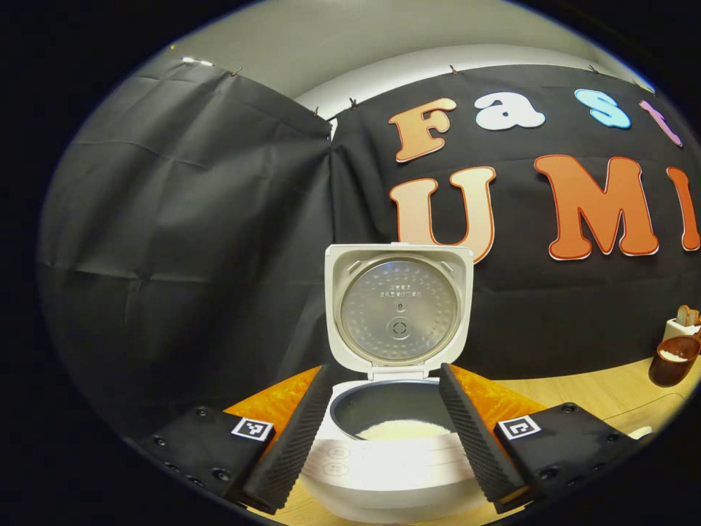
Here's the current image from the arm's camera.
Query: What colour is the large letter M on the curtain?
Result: The large letter M is orange.
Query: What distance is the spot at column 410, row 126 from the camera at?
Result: That's 77 cm.
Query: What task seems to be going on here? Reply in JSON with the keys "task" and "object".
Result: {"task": "using a gripper at an open rice cooker, perhaps to close its lid", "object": "rice cooker"}
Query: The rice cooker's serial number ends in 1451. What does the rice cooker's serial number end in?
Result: 1451
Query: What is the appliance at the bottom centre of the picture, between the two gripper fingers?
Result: A rice cooker
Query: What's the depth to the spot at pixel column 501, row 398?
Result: Around 8 cm.
